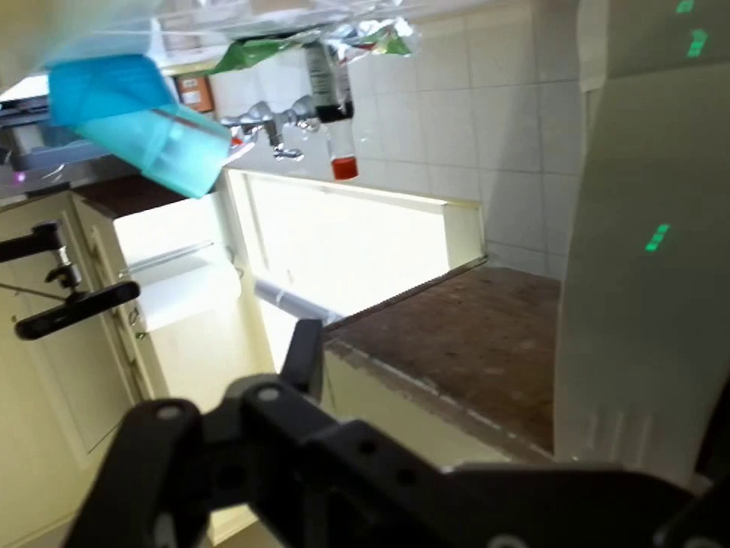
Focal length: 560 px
- depth reading for the spot at (79, 463): 2.30 m
- d(the spot at (214, 208), the spot at (40, 495)): 1.52 m
- depth to the spot at (64, 83): 0.50 m
- lens-to-spot at (40, 495) distance: 2.28 m
- depth of the spot at (148, 314): 1.54 m
- measured depth of the spot at (111, 508): 0.08 m
- direct distance the spot at (111, 508)–the spot at (148, 314): 1.56 m
- camera range to the spot at (214, 208): 1.70 m
